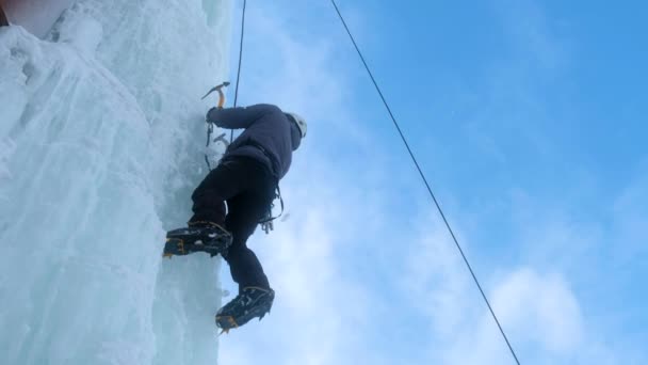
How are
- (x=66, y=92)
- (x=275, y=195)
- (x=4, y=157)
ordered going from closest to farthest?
1. (x=4, y=157)
2. (x=66, y=92)
3. (x=275, y=195)

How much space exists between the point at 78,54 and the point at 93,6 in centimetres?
107

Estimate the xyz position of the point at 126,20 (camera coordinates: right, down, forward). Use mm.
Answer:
(-1281, -1046, 4109)

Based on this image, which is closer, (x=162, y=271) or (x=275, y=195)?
(x=162, y=271)

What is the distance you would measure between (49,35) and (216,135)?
1.13 meters

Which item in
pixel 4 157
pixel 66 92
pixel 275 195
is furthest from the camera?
pixel 275 195

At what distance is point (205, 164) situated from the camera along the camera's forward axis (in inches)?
147

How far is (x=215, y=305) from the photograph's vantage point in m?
3.23

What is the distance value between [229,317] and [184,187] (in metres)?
0.78

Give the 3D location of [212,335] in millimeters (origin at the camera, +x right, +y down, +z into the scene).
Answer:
(-546, 750, 3111)

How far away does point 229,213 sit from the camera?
3391 millimetres

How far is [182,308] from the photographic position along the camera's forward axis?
119 inches

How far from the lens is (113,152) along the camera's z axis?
2.97 m

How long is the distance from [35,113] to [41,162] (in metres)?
0.27

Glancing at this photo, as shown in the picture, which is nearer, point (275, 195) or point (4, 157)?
point (4, 157)

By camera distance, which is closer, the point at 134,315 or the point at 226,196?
the point at 134,315

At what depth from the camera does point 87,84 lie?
304 cm

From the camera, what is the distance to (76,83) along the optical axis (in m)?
2.97

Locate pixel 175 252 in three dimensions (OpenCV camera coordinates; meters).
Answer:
(-0.70, 0.33, 2.97)

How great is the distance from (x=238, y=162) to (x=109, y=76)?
2.63 feet

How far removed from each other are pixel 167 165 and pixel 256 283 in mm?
848

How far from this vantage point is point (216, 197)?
3.05m

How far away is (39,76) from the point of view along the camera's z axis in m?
2.81
